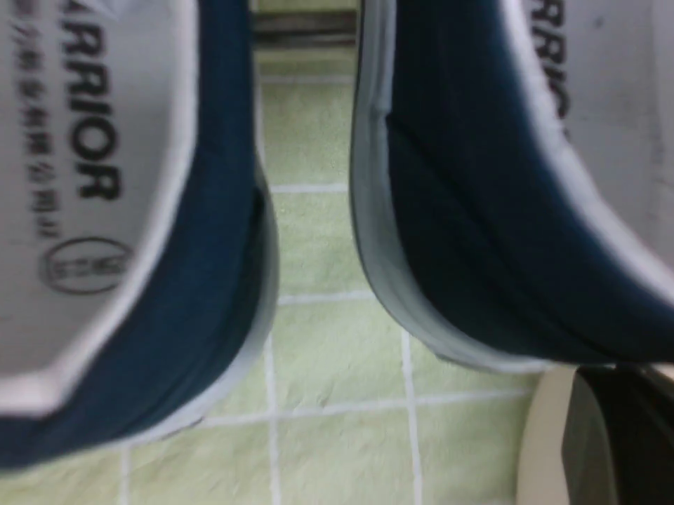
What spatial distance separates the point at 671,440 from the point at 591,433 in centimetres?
1.4

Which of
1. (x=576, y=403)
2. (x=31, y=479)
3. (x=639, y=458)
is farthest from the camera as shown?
(x=31, y=479)

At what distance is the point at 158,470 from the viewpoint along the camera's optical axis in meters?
0.22

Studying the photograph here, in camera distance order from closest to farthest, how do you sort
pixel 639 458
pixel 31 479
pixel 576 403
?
pixel 639 458 → pixel 576 403 → pixel 31 479

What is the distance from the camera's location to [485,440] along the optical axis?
226 mm

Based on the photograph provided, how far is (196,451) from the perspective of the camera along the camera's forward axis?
21.8 centimetres

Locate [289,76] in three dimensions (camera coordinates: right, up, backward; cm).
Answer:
(-1.7, 6.4, -23.2)

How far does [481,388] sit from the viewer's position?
22.8cm

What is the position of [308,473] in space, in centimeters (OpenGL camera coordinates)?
(-1.0, -7.7, -22.1)

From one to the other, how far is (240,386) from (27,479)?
0.07 meters

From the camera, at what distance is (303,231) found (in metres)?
0.23

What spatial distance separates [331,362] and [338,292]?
2.5 centimetres

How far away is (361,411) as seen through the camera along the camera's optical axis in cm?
22.4

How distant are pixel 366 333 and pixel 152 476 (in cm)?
8.7

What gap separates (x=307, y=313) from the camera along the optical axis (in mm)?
225

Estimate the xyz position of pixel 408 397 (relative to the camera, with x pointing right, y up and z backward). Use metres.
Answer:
(0.026, -0.052, -0.225)

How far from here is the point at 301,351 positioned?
8.82 inches

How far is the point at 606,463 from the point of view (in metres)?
0.09

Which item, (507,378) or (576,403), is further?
(507,378)

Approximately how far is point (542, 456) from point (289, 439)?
87 millimetres

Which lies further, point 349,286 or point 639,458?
point 349,286

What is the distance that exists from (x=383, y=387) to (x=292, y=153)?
9.0 cm
